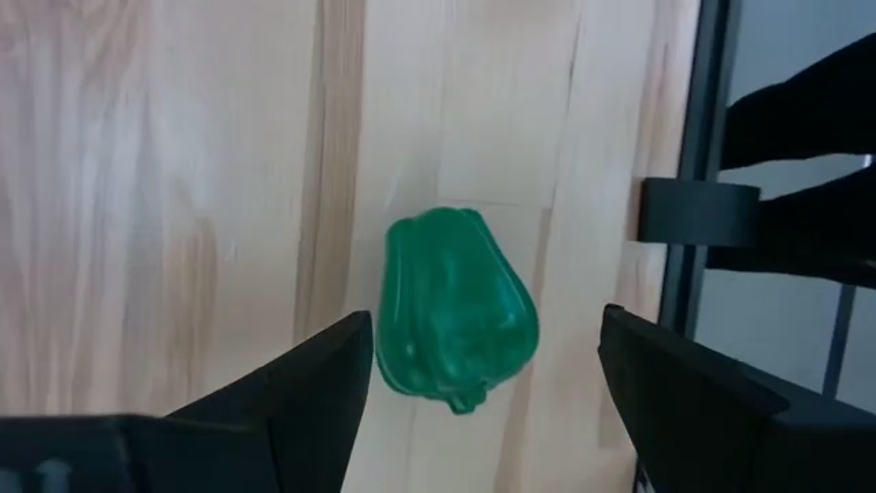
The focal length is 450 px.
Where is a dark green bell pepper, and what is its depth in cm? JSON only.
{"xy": [456, 327], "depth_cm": 11.5}
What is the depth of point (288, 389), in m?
0.066
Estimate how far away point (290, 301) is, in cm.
14.3
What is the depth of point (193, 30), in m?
0.127
